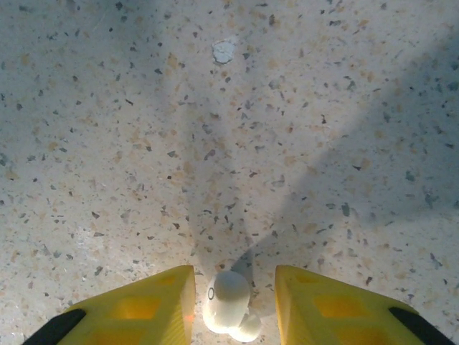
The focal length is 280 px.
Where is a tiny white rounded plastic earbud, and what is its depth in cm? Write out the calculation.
Position in the image: (228, 289)
Opposite edges: (206, 297), (247, 307)
Span in the image = sqrt((247 - 206)**2 + (307 - 297)**2) = 42 px
Real span ~ 1.4 cm
Depth = focal length * real span / span in the image = 280 * 1.4 / 42 = 9.3 cm
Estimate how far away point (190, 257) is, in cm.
10.7
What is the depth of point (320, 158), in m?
0.10
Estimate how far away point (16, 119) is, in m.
0.10
